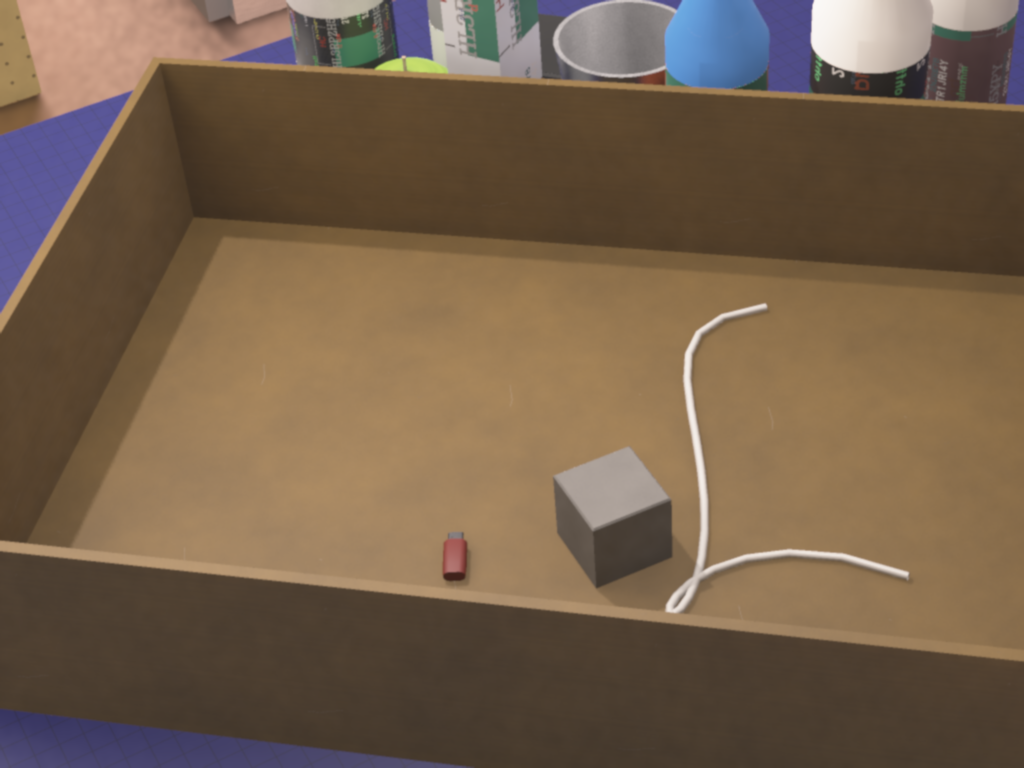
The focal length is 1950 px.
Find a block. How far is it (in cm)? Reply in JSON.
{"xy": [613, 516], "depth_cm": 97.1}
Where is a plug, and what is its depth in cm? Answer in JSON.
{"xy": [455, 557], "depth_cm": 100.8}
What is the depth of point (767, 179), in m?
1.14
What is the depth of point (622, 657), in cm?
84.5
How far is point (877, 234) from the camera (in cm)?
115.5
